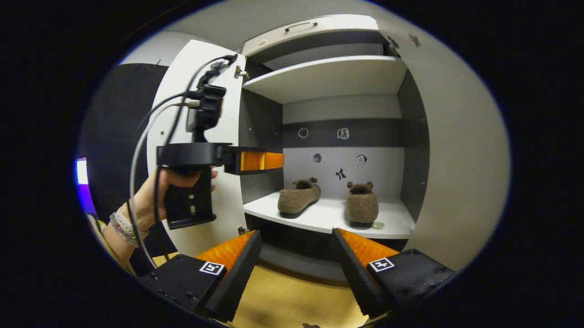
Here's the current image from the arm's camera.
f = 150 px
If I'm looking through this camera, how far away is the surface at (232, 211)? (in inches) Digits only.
14.8
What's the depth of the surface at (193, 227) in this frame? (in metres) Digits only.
0.266
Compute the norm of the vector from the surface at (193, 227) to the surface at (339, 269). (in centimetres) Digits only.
42.5
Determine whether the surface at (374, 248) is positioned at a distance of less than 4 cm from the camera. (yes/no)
No
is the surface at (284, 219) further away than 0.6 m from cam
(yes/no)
No
